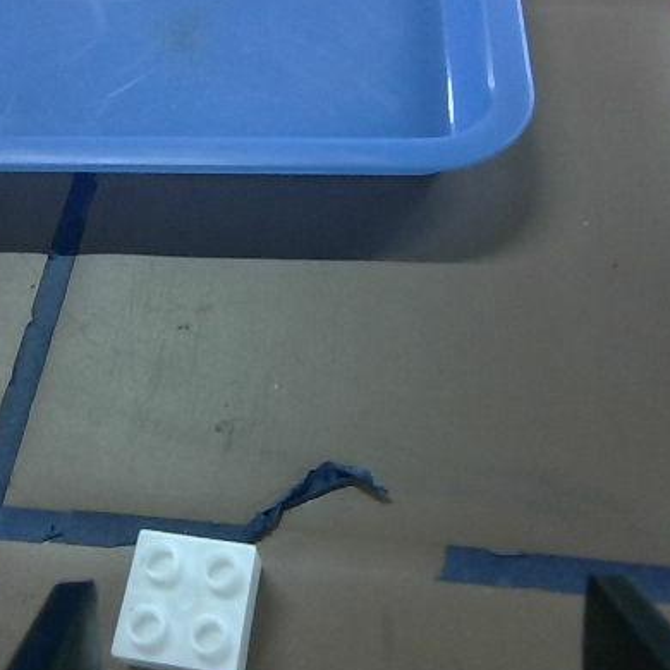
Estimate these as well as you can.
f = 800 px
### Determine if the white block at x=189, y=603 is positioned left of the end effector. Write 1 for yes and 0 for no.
1

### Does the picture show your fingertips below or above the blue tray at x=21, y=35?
below

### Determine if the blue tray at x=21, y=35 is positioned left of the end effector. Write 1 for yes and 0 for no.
1

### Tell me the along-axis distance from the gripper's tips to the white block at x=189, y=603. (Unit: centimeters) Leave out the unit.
4.0

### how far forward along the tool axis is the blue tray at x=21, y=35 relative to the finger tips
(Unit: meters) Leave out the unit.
0.206

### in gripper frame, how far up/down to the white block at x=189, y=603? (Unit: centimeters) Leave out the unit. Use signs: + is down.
2.1

